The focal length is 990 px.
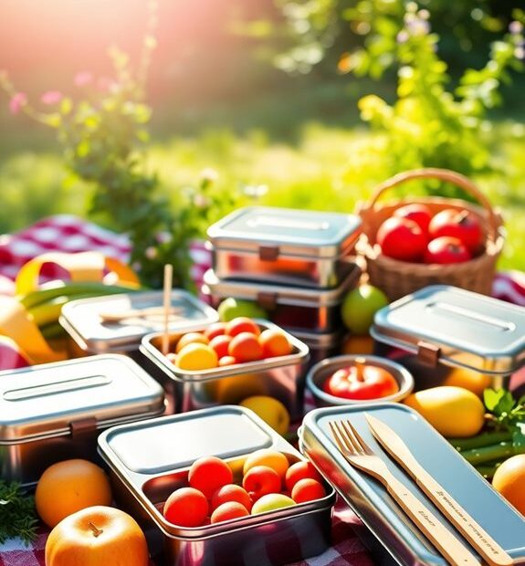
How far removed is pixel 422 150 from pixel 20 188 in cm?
253

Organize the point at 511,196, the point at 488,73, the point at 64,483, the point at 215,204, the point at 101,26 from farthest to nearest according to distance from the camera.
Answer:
the point at 101,26, the point at 511,196, the point at 488,73, the point at 215,204, the point at 64,483

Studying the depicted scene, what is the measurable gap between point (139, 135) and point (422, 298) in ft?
3.63

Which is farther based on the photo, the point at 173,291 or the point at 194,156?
the point at 194,156

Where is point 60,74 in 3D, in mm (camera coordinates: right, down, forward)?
(-1402, -1450, 6879)

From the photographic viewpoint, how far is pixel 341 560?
1.65m

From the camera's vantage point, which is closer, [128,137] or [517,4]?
[128,137]

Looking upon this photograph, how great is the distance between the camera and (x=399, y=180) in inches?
108

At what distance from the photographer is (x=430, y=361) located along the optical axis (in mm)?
2117

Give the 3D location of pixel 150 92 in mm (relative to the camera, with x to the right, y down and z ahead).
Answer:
(-787, -1333, 6934)

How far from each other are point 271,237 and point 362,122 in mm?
4102

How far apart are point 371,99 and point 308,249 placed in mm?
1306

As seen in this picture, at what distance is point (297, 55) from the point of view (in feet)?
23.8

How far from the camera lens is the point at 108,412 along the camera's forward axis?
1851 millimetres

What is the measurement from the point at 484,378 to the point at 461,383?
6 cm

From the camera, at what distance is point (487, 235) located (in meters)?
2.85

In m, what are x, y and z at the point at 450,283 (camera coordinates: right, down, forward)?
(0.49, 0.00, 2.56)

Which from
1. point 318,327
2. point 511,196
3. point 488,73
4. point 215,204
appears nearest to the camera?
point 318,327

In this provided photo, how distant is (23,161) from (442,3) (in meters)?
3.00

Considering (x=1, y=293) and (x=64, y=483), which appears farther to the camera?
(x=1, y=293)

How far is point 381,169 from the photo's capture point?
3.40 metres

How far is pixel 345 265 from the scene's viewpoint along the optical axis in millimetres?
2430

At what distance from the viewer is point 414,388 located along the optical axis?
2191 millimetres
